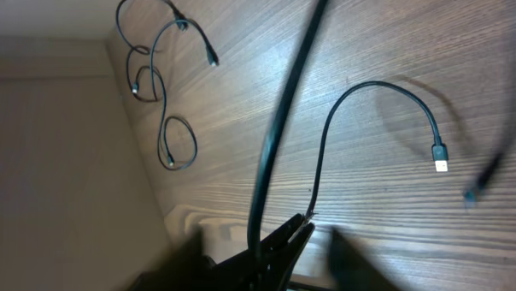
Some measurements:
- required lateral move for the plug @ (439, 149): right
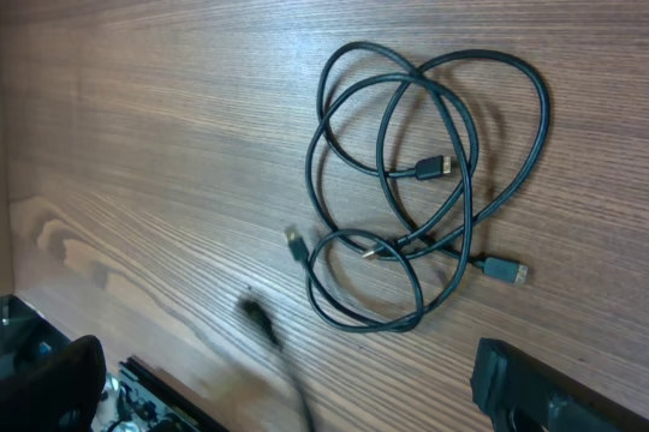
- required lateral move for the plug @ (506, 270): right
